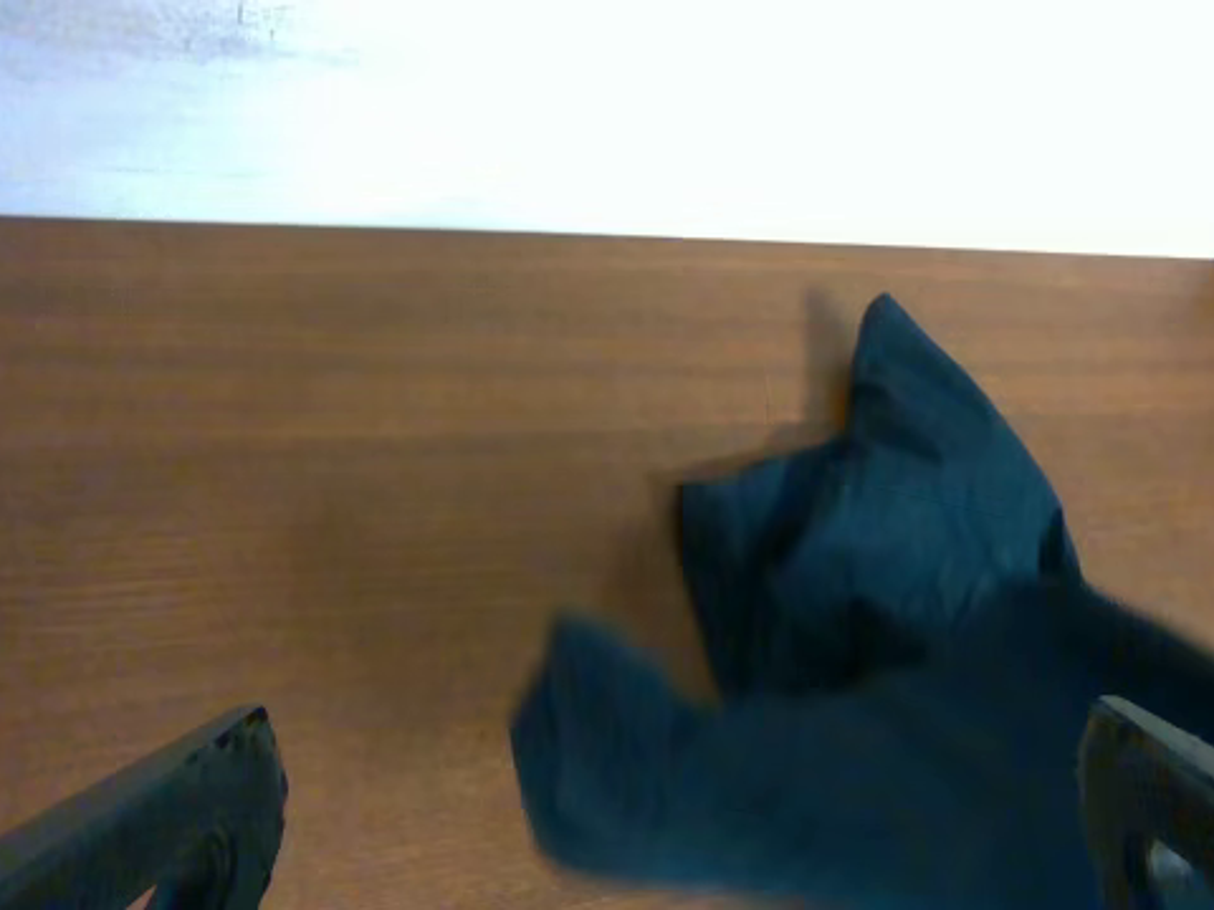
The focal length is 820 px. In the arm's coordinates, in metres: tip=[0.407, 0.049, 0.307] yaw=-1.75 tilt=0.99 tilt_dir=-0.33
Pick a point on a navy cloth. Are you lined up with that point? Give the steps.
Navy cloth: pixel (916, 643)
Going straight down, the gripper lands at: (521, 873)
Gap right in the image ≈ 0.194 m
Gap up in the image ≈ 0.112 m
Image right, in the arm's axes = (cos(yaw), sin(yaw)) = (cos(-1.75), sin(-1.75)) = (-0.178, -0.984)
Image up, in the arm's axes = (-sin(yaw), cos(yaw)) = (0.984, -0.178)
Move = gap right × image right + gap up × image up = 0.194 × (-0.178, -0.984) + 0.112 × (0.984, -0.178) = (0.076, -0.211) m
Target = tip + move = (0.407, 0.049) + (0.076, -0.211) = (0.483, -0.162) m
Length of the move = √(0.076² + (-0.211)²) = 0.224 m
Lined up (within 0.02 m)? 0.224 ≥ 0.02, so no
